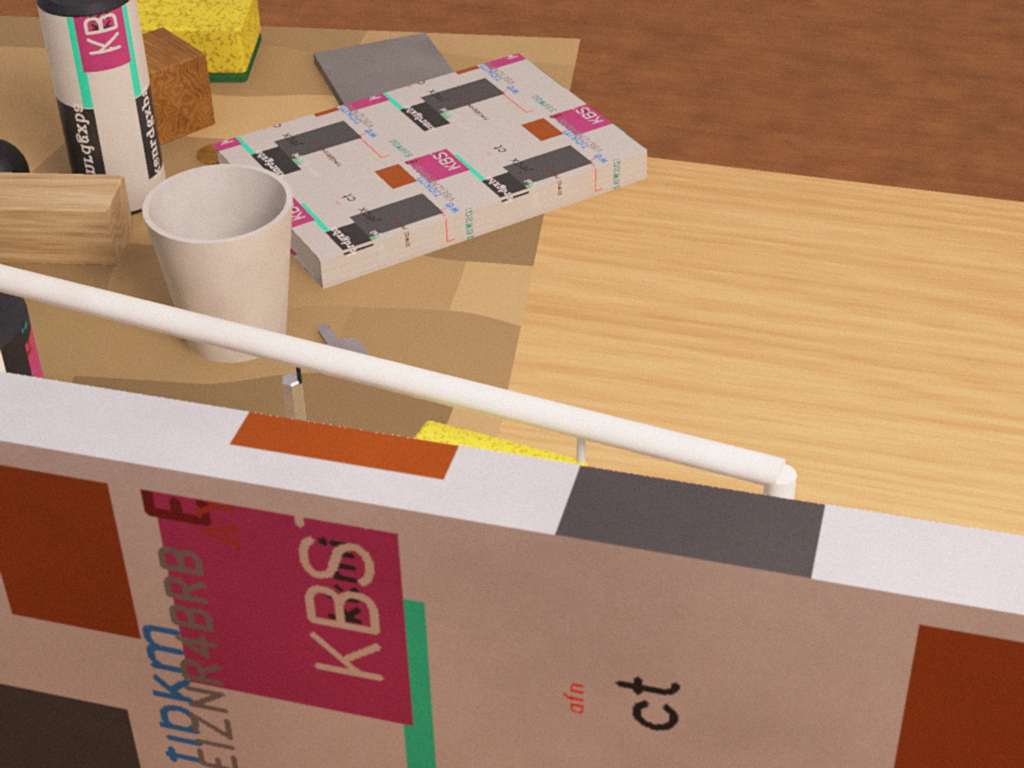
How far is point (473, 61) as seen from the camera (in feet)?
3.794

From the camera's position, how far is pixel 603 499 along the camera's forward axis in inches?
12.63

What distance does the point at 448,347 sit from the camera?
2.968ft

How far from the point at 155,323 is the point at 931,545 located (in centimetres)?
39.1

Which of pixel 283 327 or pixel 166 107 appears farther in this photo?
pixel 166 107

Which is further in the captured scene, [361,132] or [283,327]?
[361,132]

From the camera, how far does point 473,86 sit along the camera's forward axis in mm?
1088

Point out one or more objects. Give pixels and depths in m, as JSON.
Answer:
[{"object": "book", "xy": [436, 165], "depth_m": 1.013}, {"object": "tile", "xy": [380, 66], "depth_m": 1.137}]

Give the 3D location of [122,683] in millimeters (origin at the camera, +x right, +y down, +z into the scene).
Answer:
(-84, 65, 375)

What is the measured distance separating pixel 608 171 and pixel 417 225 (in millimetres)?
127

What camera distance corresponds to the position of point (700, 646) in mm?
321

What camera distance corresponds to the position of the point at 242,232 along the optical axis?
914 millimetres

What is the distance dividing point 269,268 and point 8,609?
0.508m

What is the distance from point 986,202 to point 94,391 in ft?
2.482

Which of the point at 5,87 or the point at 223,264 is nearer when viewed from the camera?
the point at 223,264

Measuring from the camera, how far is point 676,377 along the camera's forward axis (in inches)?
34.69

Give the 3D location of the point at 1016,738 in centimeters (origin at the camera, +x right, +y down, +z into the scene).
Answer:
(9.1, 6.4, 31.4)

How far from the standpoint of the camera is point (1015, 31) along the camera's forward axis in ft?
8.506
